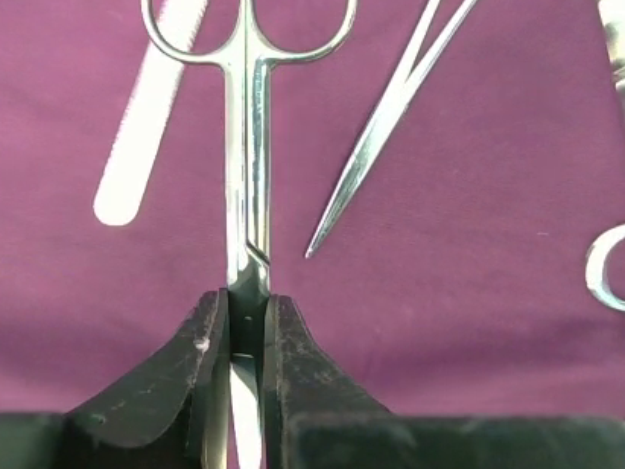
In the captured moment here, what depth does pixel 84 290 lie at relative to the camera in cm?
19.8

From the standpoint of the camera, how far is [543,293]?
0.196 metres

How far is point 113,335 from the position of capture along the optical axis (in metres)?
0.200

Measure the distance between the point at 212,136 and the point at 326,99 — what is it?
0.124ft

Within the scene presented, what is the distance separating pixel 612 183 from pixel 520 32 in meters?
0.054

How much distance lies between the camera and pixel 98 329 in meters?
0.200

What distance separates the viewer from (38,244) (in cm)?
19.4

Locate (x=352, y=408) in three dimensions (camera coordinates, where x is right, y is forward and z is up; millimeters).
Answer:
(5, 79, -23)

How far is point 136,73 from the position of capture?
0.184m

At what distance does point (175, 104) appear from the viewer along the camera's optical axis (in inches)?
7.34

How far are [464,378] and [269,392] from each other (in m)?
0.126

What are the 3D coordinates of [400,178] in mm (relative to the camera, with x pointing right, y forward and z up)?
(28, 190, 17)

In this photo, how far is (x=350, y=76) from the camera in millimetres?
184

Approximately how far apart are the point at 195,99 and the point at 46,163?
0.054m

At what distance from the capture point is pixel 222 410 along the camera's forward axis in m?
0.099

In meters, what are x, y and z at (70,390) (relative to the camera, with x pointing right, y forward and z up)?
(-0.084, 0.201, -0.054)

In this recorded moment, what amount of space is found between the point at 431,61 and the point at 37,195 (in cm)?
13.3
